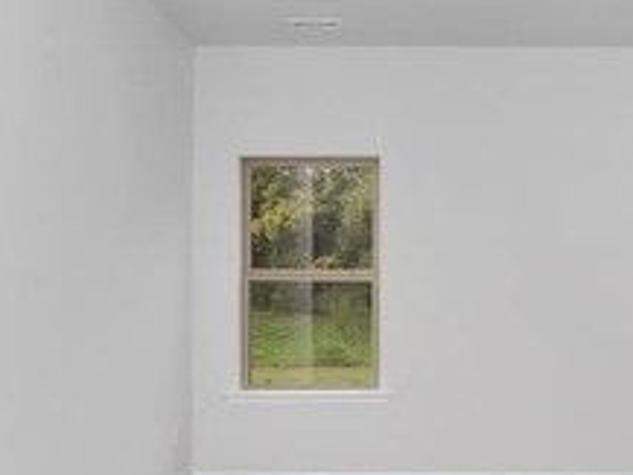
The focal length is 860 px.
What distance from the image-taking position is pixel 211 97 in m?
5.19

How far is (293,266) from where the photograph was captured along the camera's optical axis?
5.23 meters

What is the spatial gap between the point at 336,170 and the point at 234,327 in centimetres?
111

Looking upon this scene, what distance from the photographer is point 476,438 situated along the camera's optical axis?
16.0 feet

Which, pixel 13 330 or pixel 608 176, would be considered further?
pixel 608 176

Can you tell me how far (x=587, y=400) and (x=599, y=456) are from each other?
33cm

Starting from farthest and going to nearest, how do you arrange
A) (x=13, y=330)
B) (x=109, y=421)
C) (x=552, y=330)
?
(x=552, y=330)
(x=109, y=421)
(x=13, y=330)

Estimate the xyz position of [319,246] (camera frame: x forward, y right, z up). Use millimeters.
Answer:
(5223, 42, -60)

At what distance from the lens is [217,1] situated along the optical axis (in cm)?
434

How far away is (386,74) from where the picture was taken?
5.07 m

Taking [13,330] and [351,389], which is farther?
[351,389]

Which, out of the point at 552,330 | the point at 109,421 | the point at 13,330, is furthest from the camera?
the point at 552,330

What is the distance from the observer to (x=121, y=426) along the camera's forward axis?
395cm

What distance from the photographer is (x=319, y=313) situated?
5.21 m

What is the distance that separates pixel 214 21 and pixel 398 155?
48.7 inches

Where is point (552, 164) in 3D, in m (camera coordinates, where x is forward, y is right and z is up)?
(4.90, 1.38, 0.42)

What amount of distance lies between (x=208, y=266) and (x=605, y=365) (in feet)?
7.78

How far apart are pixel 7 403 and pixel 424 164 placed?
2.83 metres

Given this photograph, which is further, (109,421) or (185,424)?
(185,424)

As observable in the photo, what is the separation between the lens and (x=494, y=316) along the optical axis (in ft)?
16.1

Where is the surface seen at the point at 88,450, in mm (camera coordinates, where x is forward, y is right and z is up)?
(3593, -893, -864)

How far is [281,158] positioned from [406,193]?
776mm

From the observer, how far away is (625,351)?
4788 mm
